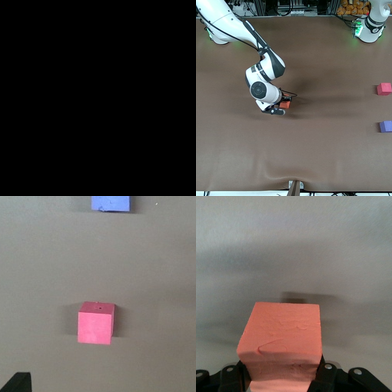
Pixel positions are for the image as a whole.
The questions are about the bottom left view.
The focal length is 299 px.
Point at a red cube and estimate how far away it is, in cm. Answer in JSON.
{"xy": [96, 323], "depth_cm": 53.5}
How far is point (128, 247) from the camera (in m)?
0.561
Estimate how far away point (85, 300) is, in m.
0.585
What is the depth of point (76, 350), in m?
0.609
